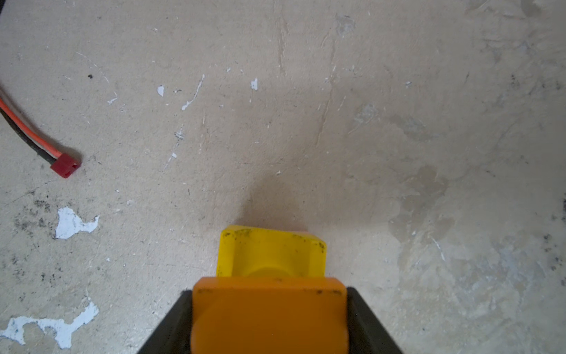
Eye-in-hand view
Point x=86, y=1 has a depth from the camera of 16.9 cm.
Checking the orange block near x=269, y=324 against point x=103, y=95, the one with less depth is the orange block near x=269, y=324.
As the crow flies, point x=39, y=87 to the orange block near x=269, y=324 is 22.5 cm.
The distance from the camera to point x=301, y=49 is 18.3 cm.
